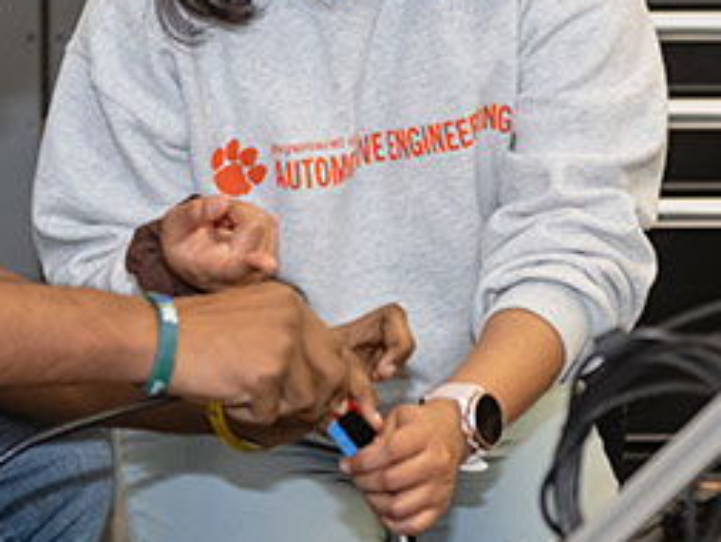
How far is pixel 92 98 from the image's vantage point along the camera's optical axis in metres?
1.76

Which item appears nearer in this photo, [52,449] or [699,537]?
[699,537]

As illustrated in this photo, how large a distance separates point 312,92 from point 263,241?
18 cm

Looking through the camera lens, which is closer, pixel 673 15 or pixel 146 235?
pixel 146 235

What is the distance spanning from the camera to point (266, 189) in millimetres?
1725

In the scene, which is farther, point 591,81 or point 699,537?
point 591,81

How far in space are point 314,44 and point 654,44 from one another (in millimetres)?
270

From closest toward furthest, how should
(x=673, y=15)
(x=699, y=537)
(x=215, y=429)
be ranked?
(x=699, y=537), (x=215, y=429), (x=673, y=15)

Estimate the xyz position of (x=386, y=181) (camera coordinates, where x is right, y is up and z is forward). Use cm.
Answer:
(2, 7, 171)

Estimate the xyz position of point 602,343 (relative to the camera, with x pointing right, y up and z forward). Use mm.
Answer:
(129, -39, 1188)

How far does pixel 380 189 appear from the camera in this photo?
171 cm

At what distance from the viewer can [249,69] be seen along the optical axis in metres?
1.72

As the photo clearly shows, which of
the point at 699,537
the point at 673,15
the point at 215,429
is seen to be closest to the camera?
the point at 699,537

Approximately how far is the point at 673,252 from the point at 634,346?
55.4 inches

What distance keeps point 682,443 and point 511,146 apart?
71cm

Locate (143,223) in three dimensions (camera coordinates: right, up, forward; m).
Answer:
(-0.17, 0.04, 1.70)

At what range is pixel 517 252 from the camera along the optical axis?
5.36 ft

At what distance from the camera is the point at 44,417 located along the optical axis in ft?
5.65

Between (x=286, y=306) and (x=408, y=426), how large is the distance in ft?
0.38

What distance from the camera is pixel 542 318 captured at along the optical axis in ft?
5.20

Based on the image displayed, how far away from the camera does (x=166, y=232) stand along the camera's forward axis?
1.59 metres

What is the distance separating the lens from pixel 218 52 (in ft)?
5.65

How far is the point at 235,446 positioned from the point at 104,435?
8.6 inches
